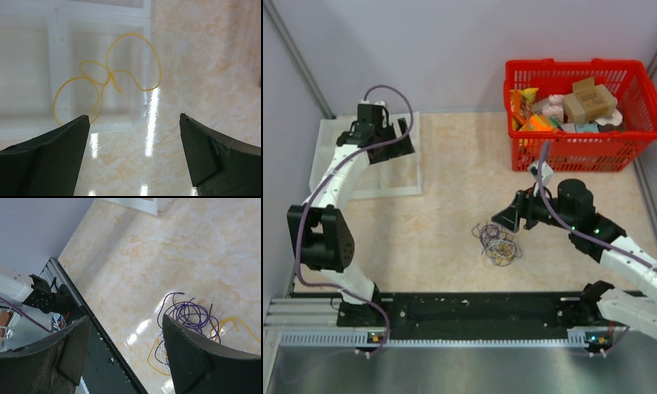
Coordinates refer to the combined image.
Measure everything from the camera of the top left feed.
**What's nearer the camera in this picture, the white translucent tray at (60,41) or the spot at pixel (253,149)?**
The spot at pixel (253,149), I think.

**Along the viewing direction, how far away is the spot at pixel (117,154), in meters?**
It's 0.327 m away.

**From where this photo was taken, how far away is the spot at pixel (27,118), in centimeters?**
It's about 27.3 cm away.

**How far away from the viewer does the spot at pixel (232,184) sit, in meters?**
I'd say 0.069 m.

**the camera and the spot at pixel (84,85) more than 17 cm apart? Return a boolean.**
True

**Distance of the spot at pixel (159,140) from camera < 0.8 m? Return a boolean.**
True

